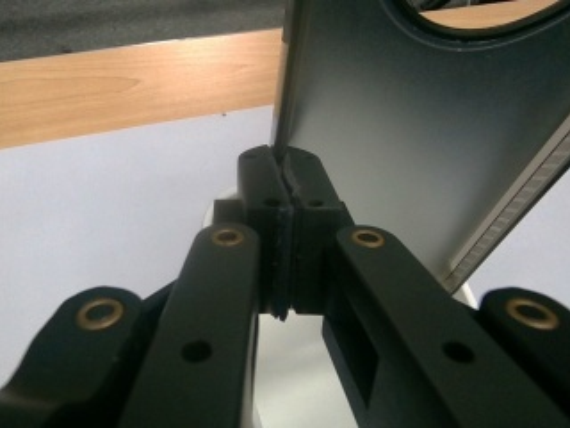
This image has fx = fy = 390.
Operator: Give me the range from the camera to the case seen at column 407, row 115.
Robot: About 13.0 cm.
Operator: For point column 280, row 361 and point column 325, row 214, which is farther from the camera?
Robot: Point column 280, row 361.
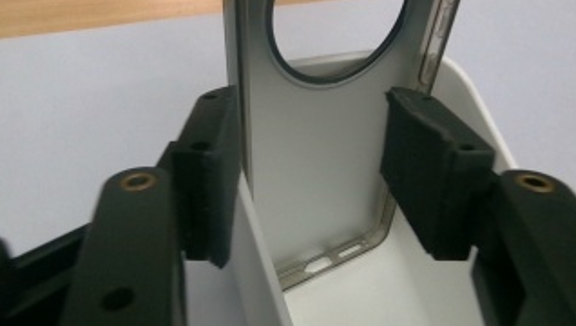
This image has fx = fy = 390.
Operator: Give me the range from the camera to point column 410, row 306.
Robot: About 20.2 cm.
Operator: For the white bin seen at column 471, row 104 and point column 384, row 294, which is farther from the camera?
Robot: Point column 384, row 294.
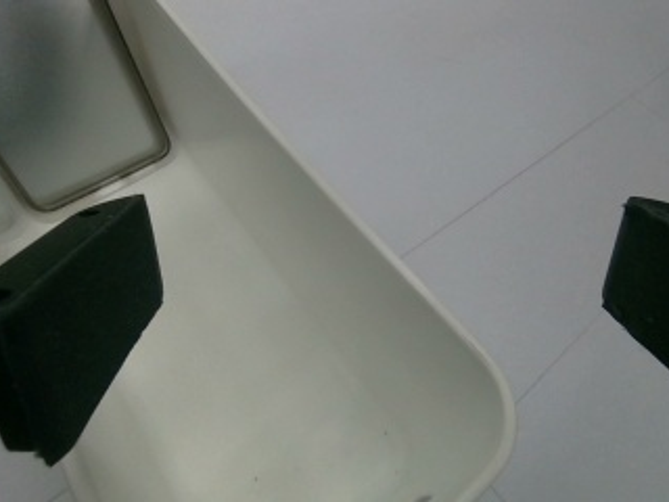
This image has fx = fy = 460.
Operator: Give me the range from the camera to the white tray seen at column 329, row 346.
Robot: About 21.5 cm.
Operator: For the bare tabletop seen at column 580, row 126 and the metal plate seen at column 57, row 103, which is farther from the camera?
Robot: The bare tabletop.
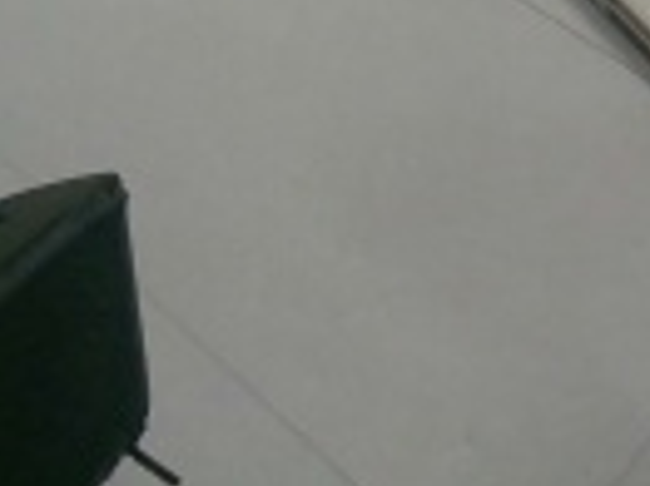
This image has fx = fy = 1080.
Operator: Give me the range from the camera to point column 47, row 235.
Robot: About 8.5 cm.
